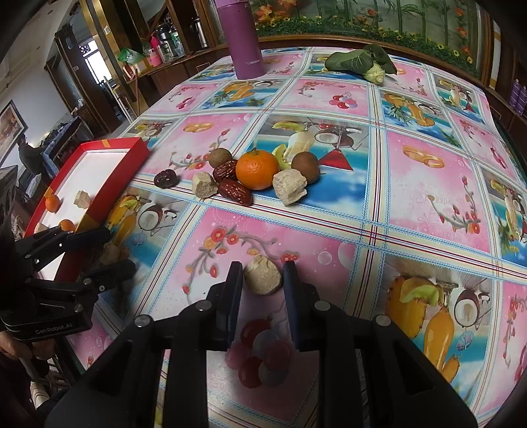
<question>Let me know whether the tan fruit chunk @ <263, 278> exceeds 50 mm in width. (yes/no)</question>
<answer>No</answer>
<question>what's the real distance the purple flask @ <245, 43> to the leafy green vegetable @ <359, 61>
(Unit: millimetres)</question>
<answer>215 mm</answer>
<question>how far the tan fruit chunk @ <263, 278> from the tangerine @ <257, 170>
(Unit: millimetres)</question>
<answer>80 mm</answer>
